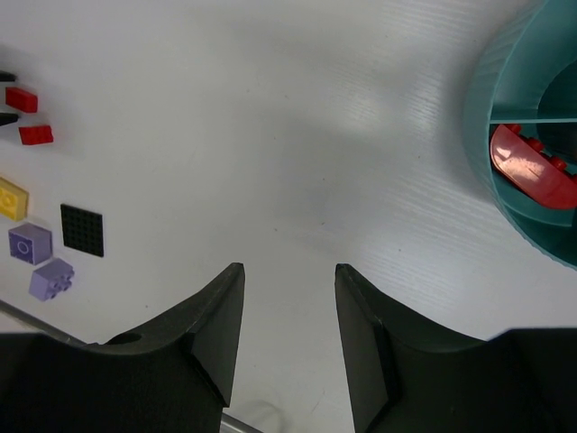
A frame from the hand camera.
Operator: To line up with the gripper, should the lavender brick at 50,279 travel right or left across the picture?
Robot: Right
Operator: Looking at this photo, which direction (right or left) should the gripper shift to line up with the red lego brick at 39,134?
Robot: Left
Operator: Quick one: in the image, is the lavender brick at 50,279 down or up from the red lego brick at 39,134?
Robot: Down
